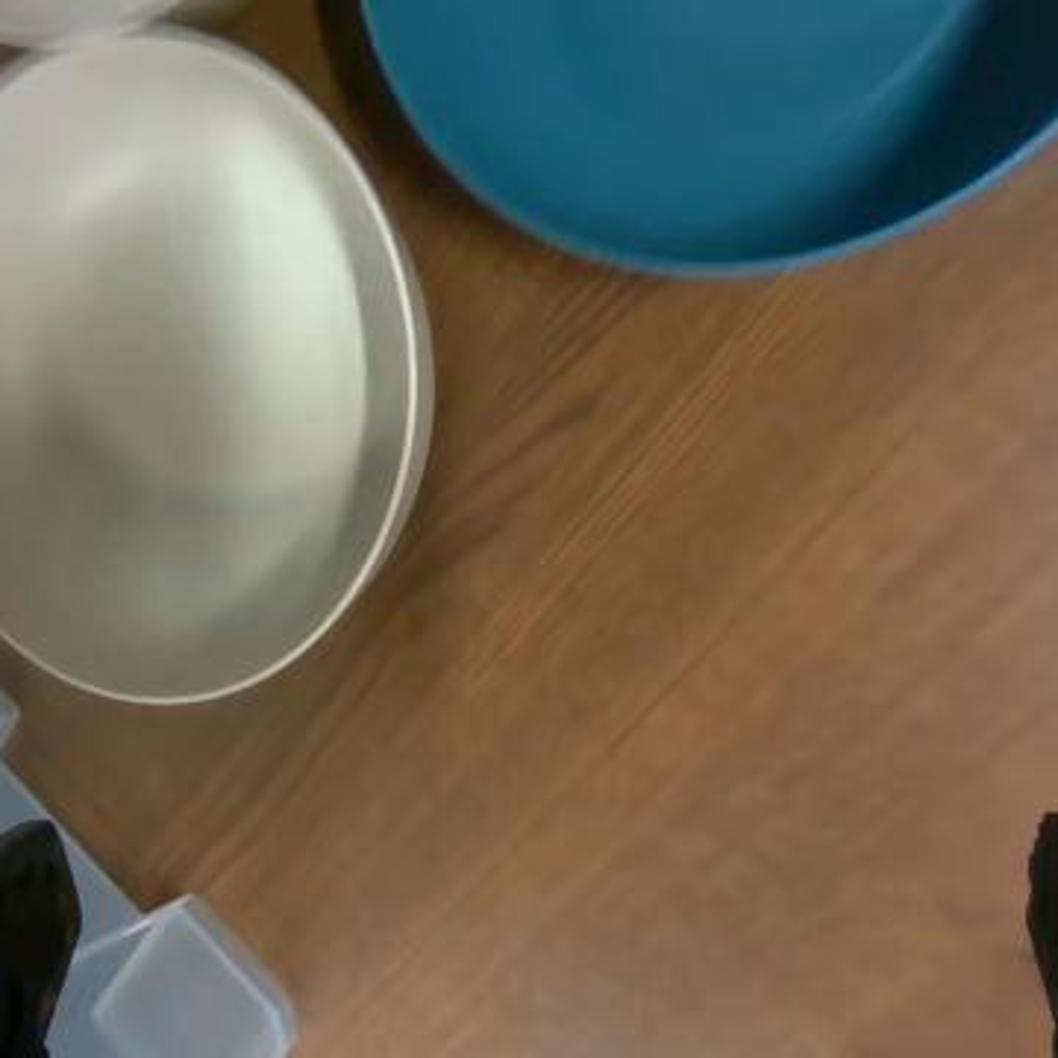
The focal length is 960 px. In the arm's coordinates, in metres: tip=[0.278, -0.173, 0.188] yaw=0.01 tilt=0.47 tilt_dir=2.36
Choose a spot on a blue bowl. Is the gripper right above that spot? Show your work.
Blue bowl: at (706, 136)
Spot straight below the gripper: (762, 583)
Gap right in the image ≈ -0.018 m
Gap up in the image ≈ 0.126 m
Image right, in the arm's axes = (cos(yaw), sin(yaw)) = (cos(0.01), sin(0.01)) = (1.000, 0.010)
Image up, in the arm's axes = (-sin(yaw), cos(yaw)) = (-0.010, 1.000)
Move = gap right × image right + gap up × image up = -0.018 × (1.000, 0.010) + 0.126 × (-0.010, 1.000) = (-0.019, 0.126) m
New position = tip + move = (0.278, -0.173) + (-0.019, 0.126) = (0.259, -0.047) m
Distance to move = √((-0.019)² + 0.126²) = 0.127 m
Lined up (within 0.02 m)? 0.127 ≥ 0.02, so no
